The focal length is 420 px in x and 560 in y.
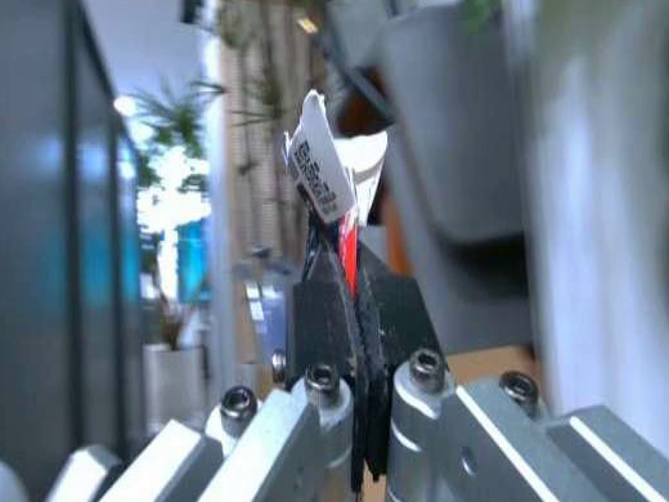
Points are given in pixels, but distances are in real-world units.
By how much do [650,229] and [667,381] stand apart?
12.6 centimetres

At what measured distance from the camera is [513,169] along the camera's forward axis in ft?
3.037

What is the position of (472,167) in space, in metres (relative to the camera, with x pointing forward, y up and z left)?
(0.914, 0.131, -0.290)

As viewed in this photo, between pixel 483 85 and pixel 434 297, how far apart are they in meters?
0.370

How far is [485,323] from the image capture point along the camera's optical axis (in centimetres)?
88.8

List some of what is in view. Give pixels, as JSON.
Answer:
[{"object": "white tube wrapper", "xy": [327, 174]}]

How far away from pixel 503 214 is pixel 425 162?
0.180m

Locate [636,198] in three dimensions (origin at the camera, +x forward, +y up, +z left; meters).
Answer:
(0.501, 0.044, -0.341)

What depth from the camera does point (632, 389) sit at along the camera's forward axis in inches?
19.73

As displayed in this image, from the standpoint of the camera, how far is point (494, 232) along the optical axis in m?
0.889

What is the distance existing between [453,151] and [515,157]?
133 mm

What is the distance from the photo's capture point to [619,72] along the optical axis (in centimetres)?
52.6

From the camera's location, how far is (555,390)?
633mm

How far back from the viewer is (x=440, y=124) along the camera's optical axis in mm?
925

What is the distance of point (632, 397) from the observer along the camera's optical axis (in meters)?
0.501
